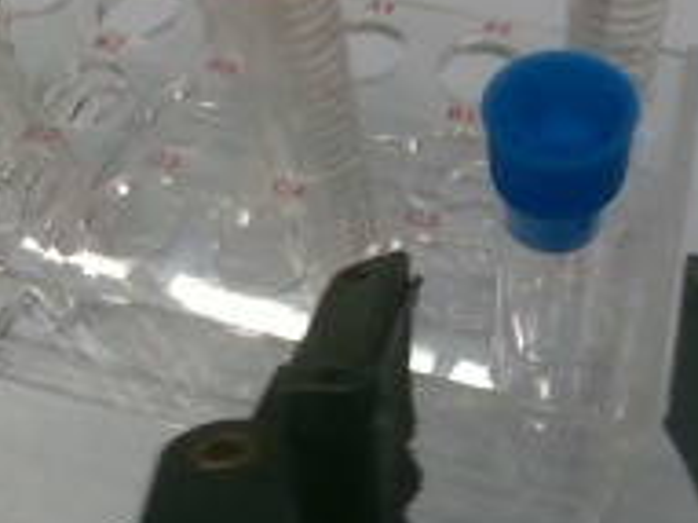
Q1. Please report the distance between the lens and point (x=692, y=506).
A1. ~0.167 meters

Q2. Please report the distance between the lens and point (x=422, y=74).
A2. ~0.148 meters

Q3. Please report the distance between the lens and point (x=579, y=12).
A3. ~0.123 meters

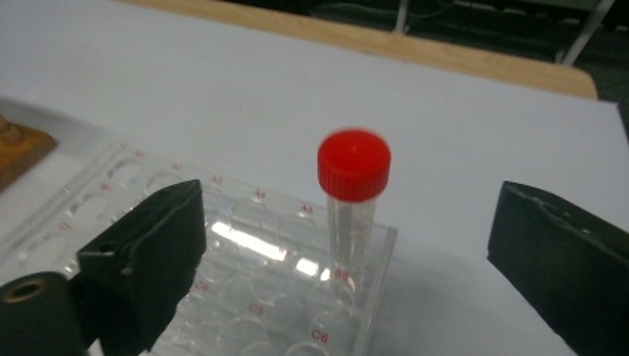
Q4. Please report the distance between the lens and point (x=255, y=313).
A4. ~0.118 meters

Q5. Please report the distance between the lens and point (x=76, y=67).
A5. ~0.357 meters

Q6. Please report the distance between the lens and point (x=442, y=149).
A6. ~0.267 meters

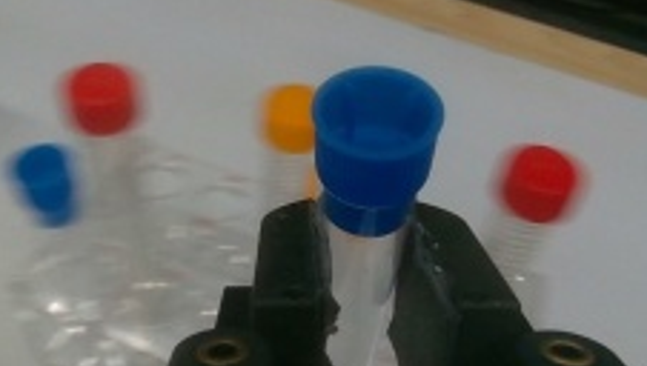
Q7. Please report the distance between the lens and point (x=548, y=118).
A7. ~0.397 meters

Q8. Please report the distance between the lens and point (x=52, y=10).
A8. ~0.415 meters

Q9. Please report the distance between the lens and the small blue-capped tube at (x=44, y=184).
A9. ~0.154 meters

